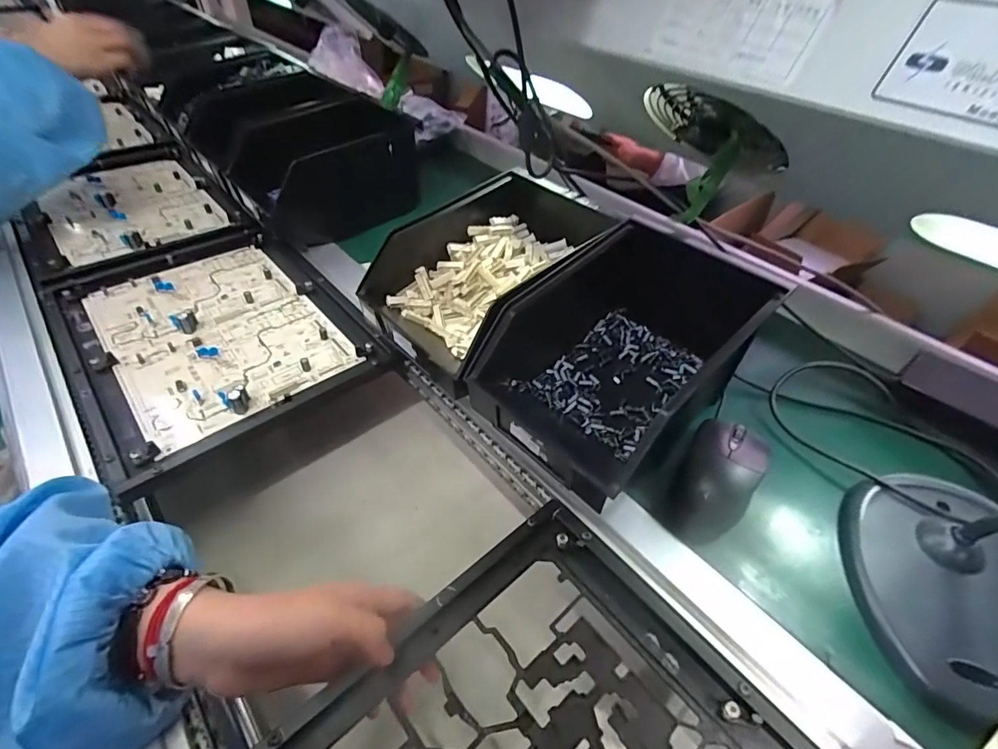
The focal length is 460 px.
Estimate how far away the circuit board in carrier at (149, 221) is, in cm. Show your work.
Edge pixels: (25, 254), (233, 199)
Physical size ≈ 31.4 cm
Size in the image = √((233 - 25)² + (254 - 199)²) = 215 px
Depth = focal length · physical size / size in the image = 460 · 31.4 / 215 = 67.2 cm
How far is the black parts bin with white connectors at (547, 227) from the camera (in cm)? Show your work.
Edge pixels: (574, 198), (423, 369)
Physical size ≈ 22.8 cm
Size in the image = √((574 - 423)² + (369 - 198)²) = 228 px
Depth = focal length · physical size / size in the image = 460 · 22.8 / 228 = 46.0 cm
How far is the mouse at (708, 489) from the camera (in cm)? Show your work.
Edge pixels: (743, 425), (684, 543)
Physical size ≈ 10.6 cm
Size in the image = √((743 - 684)² + (543 - 425)²) = 132 px
Depth = focal length · physical size / size in the image = 460 · 10.6 / 132 = 36.9 cm
